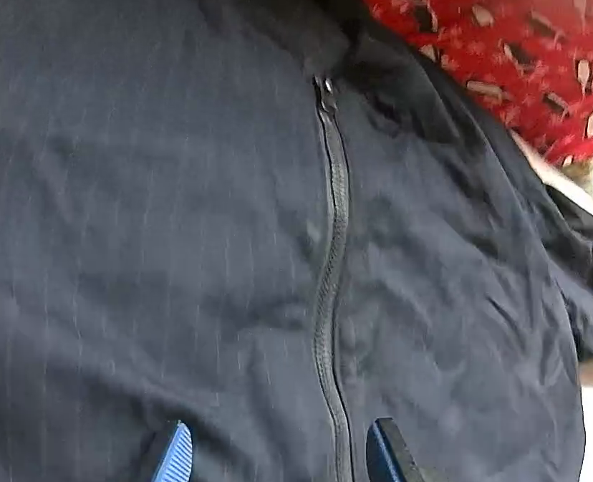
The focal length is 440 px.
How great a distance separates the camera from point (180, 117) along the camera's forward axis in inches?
6.15

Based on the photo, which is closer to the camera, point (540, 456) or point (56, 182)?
point (56, 182)

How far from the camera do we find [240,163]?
0.16 metres

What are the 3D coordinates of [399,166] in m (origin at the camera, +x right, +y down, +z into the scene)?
(0.052, -0.039, 0.219)

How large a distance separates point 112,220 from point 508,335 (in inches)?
8.14

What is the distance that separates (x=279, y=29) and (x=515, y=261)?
18.7 centimetres

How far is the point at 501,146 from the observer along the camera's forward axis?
0.903 ft

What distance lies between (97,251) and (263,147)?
0.253ft

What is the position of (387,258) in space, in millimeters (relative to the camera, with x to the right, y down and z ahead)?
(39, 7, 190)

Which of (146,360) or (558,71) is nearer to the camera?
(146,360)

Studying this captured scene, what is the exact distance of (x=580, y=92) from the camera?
1.135 ft

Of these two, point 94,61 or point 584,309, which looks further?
point 584,309

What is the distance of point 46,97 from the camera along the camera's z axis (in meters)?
0.13

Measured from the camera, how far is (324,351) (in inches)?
6.06

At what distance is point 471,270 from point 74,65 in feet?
0.69

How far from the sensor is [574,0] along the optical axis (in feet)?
0.87

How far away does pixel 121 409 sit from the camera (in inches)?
4.38
